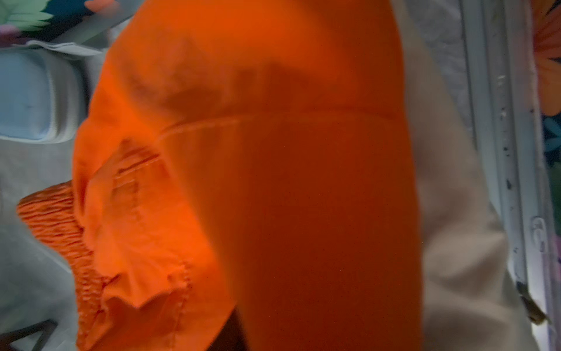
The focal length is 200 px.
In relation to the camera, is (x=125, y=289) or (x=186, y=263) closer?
(x=186, y=263)

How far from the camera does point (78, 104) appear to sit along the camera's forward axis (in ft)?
0.626

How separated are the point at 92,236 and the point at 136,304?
0.187ft

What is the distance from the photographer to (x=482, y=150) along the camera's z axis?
0.435 ft

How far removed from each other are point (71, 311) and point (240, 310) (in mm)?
377

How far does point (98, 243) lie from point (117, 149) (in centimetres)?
6.6

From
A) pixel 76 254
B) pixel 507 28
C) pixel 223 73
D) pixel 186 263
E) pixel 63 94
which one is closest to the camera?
pixel 223 73

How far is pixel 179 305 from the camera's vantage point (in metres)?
0.103

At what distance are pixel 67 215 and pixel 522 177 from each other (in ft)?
1.049

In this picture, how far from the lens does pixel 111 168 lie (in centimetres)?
10.9

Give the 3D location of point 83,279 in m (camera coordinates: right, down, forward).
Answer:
(-0.161, 0.078, 0.150)

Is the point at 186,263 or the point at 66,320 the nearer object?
the point at 186,263

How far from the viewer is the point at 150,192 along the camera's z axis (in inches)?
3.92

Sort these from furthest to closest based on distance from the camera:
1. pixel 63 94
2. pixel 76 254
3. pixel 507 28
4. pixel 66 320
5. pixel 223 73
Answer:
pixel 66 320 → pixel 63 94 → pixel 76 254 → pixel 507 28 → pixel 223 73

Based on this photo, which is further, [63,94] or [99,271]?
[63,94]

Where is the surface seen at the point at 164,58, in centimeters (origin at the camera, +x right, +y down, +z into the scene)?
(-5.7, -4.6, 8.7)

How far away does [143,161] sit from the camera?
0.102 metres

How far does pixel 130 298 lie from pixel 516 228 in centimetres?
25.8

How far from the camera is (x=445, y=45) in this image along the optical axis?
0.123 metres

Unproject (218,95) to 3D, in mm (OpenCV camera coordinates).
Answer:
(-30, -28, 78)

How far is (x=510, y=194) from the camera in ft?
0.435

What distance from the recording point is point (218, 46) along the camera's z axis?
3.18 inches

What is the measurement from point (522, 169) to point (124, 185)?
0.243 m
